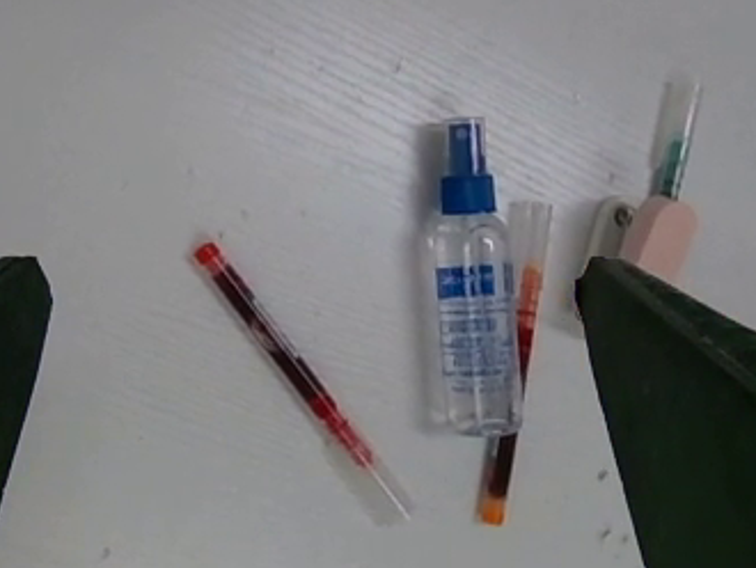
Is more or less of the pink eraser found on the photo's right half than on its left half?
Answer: more
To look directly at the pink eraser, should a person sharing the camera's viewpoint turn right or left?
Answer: right
